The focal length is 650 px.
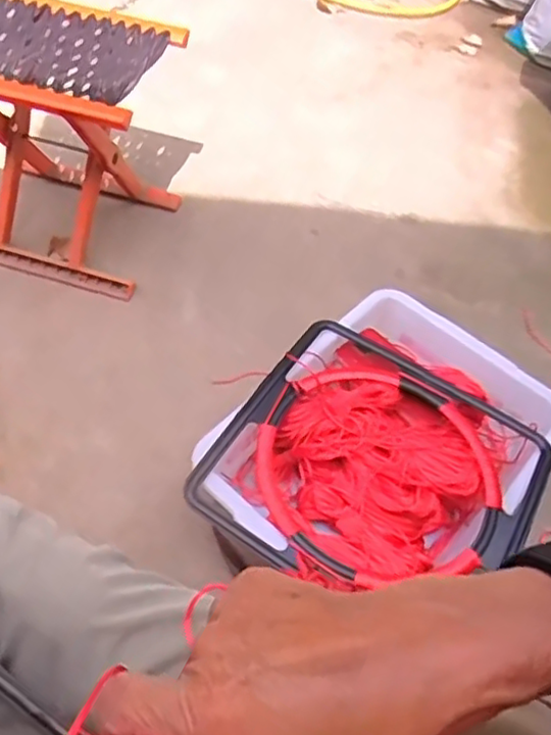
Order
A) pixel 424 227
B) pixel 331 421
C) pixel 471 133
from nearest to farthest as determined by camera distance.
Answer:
pixel 331 421
pixel 424 227
pixel 471 133

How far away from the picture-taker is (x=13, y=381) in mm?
862

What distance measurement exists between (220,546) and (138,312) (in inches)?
15.49

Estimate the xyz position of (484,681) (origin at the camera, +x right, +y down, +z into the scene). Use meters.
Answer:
(0.071, 0.108, 0.242)

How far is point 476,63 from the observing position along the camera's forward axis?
67.52 inches

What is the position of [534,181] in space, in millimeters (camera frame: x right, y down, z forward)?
(529, -385, 1365)

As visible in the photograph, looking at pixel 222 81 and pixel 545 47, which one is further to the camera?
pixel 545 47

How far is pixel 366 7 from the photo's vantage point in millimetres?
1892

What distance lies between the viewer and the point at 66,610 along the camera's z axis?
15.93 inches

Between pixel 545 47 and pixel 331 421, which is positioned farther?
pixel 545 47

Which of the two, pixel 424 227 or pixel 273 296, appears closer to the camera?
pixel 273 296

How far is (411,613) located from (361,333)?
69.3 cm

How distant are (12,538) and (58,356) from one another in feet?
1.57

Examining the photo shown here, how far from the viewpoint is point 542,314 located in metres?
1.14

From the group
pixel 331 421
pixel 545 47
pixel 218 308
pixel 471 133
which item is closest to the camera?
pixel 331 421

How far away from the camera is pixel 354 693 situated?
0.24m

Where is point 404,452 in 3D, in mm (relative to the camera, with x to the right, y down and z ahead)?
(155, 102, 820)

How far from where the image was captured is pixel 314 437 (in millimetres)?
822

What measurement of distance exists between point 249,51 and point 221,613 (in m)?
1.56

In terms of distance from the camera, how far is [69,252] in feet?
3.34

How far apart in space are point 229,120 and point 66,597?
125.0cm

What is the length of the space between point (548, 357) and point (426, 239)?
0.30 m

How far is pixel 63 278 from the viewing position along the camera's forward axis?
3.274ft
